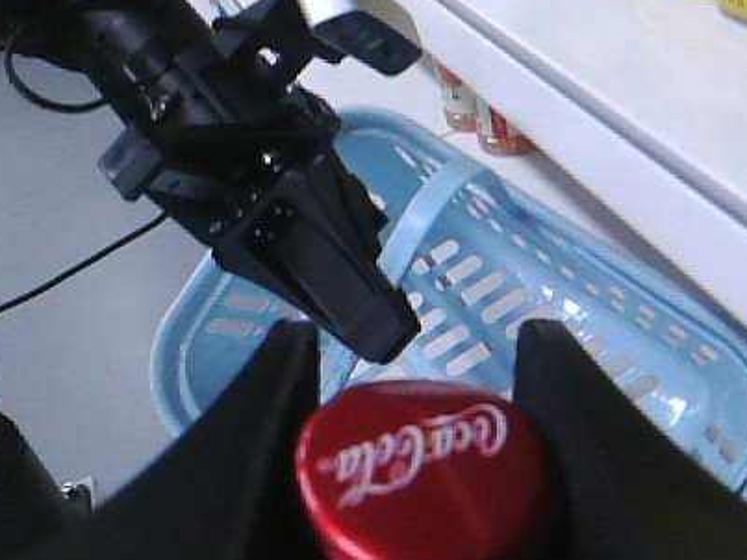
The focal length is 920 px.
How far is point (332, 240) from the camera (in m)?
0.341
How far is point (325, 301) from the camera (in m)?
0.343
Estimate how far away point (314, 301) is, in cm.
34.4
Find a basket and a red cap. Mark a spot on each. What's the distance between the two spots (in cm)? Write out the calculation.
Basket: at (481, 256), depth ≈ 56.5 cm
Red cap: at (423, 475), depth ≈ 9.4 cm
Offset in the image plane ≈ 4.8 cm
Depth offset = 56.5 - 9.4 = 47.1 cm
Distance = sqrt(offset in the image plane^2 + depth offset^2) = sqrt(4.8^2 + 47.1^2) = 47.3 cm
